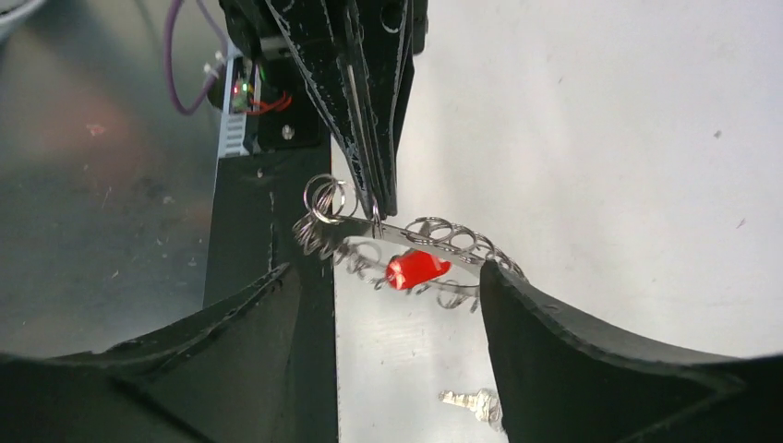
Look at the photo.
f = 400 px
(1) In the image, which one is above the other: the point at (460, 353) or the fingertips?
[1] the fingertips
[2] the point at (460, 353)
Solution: [1]
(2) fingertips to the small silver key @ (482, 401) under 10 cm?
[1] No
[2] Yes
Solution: [1]
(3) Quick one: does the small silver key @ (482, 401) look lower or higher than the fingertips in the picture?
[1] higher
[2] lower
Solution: [2]
